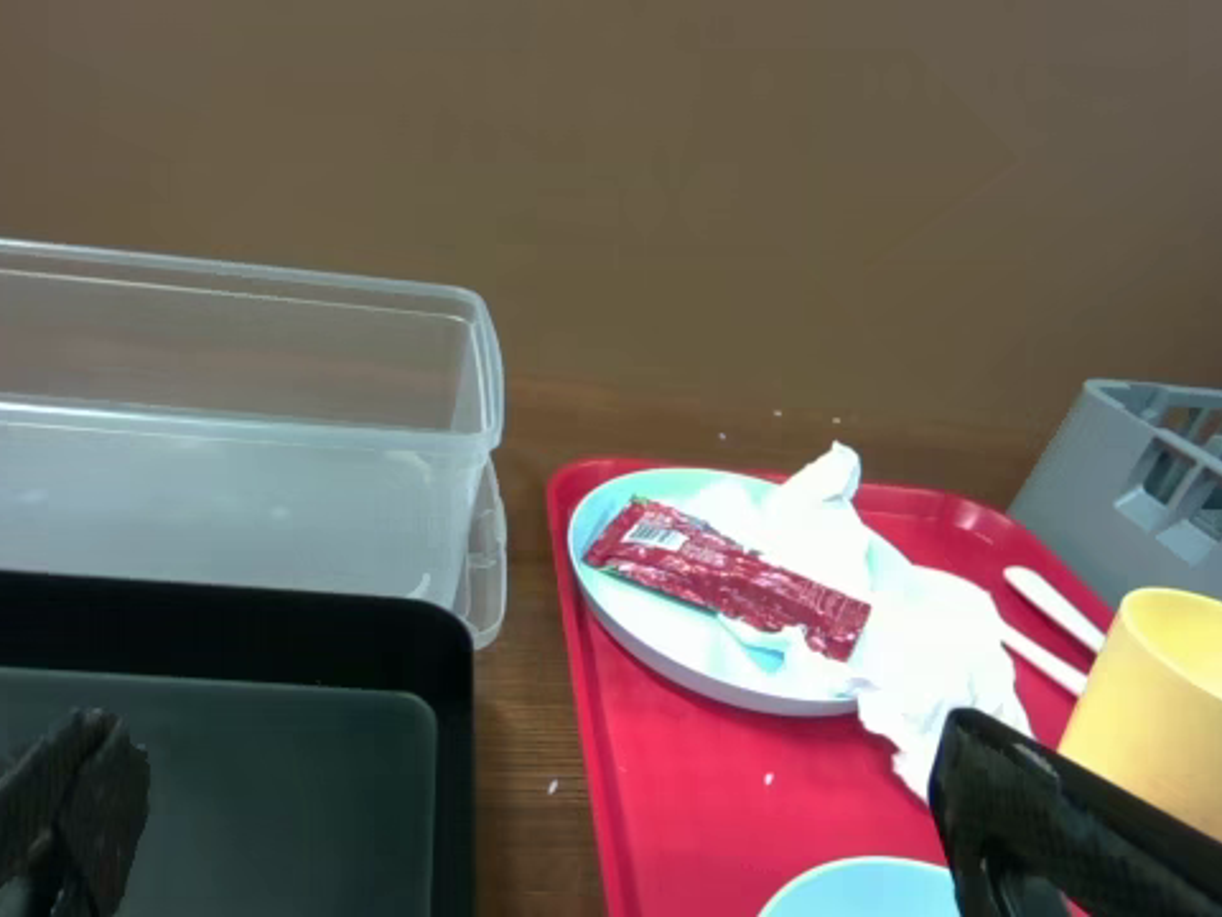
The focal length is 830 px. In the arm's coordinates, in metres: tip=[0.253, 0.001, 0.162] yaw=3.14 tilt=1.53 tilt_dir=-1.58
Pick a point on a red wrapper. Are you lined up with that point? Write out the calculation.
Red wrapper: at (658, 546)
Going straight down, the gripper lands: below the image
Offset right in the image ≈ 0.083 m
Offset up in the image ≈ 0.275 m
Image right, in the arm's axes = (cos(yaw), sin(yaw)) = (cos(3.14), sin(3.14)) = (-1.000, 0.002)
Image up, in the arm's axes = (-sin(yaw), cos(yaw)) = (-0.002, -1.000)
Move = offset right × image right + offset up × image up = 0.083 × (-1.000, 0.002) + 0.275 × (-0.002, -1.000) = (-0.084, -0.275) m
Target = tip + move = (0.253, 0.001) + (-0.084, -0.275) = (0.169, -0.274) m
Length of the move = √((-0.084)² + (-0.275)²) = 0.288 m
Lined up (within 0.02 m)? 0.288 ≥ 0.02, so no
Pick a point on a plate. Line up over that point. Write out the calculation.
Plate: at (665, 632)
Going straight down, the gripper lands: below the image
Offset right in the image ≈ 0.086 m
Offset up in the image ≈ 0.231 m
Image right, in the arm's axes = (cos(yaw), sin(yaw)) = (cos(3.14), sin(3.14)) = (-1.000, 0.002)
Image up, in the arm's axes = (-sin(yaw), cos(yaw)) = (-0.002, -1.000)
Move = offset right × image right + offset up × image up = 0.086 × (-1.000, 0.002) + 0.231 × (-0.002, -1.000) = (-0.086, -0.231) m
Target = tip + move = (0.253, 0.001) + (-0.086, -0.231) = (0.167, -0.230) m
Length of the move = √((-0.086)² + (-0.231)²) = 0.246 m
Already lined up (within 0.02 m)? 0.246 ≥ 0.02, so no
